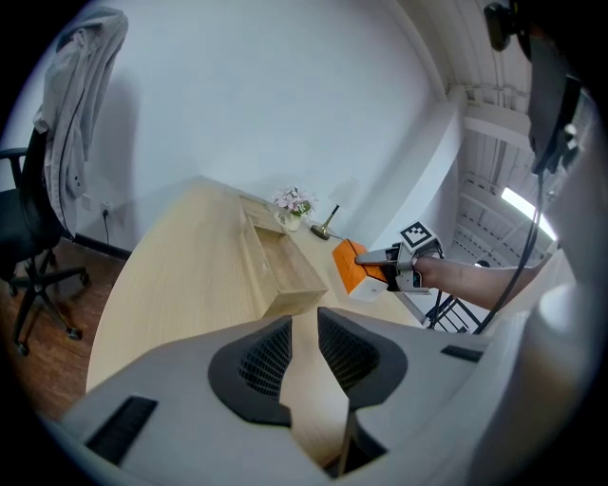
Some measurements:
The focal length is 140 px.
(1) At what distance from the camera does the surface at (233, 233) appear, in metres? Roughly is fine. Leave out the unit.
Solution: 0.38
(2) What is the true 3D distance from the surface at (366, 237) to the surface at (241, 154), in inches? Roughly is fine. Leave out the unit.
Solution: 45
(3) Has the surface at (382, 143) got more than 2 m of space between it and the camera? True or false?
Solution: false
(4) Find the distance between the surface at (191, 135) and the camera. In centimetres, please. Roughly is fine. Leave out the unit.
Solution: 47
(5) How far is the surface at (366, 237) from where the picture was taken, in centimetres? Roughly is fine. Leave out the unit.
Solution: 125
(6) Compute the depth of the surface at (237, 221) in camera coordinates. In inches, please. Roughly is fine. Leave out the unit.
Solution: 17
